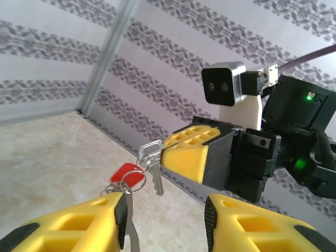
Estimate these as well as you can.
### Relative to the gripper, is the small silver key at 151,158 on the left?
yep

### What's the approach-axis offset to the small silver key at 151,158 from the fingertips?
77 millimetres

